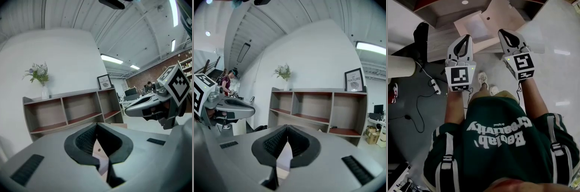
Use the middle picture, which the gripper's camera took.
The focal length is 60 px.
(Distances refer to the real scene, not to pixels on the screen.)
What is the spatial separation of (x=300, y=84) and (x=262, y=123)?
96.1cm

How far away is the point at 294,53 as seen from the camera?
2.560ft

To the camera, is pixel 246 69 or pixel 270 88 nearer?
pixel 270 88

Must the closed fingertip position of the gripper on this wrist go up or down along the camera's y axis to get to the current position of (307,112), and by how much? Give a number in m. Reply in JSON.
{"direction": "down", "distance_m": 0.114}

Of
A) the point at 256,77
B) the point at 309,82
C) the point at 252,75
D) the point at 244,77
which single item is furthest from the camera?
the point at 244,77

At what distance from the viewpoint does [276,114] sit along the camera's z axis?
74.7cm

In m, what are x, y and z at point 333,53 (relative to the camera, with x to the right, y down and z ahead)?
(0.497, -0.481, 0.470)

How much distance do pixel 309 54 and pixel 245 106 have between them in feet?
2.83

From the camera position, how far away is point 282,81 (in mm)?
810

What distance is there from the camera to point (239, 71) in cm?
301.2

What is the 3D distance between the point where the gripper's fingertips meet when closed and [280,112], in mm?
475

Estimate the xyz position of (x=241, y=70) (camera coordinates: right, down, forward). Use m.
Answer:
(-3.250, -1.724, 2.907)

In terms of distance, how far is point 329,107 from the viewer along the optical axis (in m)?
0.44

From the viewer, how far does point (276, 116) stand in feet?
2.44

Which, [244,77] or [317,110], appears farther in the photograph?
[244,77]

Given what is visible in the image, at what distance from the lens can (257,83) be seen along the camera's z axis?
127.4 centimetres

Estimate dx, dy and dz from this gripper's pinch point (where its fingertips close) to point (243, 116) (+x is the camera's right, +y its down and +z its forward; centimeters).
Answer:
(-11.3, 0.1, 1.3)

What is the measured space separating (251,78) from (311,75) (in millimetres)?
1912

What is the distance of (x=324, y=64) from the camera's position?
0.53 m

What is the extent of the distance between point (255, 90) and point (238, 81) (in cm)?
365.5

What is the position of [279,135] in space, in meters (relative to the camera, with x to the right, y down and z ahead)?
(-0.016, 0.061, 0.074)

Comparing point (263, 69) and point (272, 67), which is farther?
point (263, 69)

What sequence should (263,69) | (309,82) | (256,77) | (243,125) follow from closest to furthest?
1. (309,82)
2. (243,125)
3. (263,69)
4. (256,77)

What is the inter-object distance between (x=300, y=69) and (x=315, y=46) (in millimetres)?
416

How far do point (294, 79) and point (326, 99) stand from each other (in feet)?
1.43

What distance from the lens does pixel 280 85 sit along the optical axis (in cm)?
82.7

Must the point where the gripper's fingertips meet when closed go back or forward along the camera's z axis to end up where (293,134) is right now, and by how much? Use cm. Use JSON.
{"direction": "back", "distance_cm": 2.2}
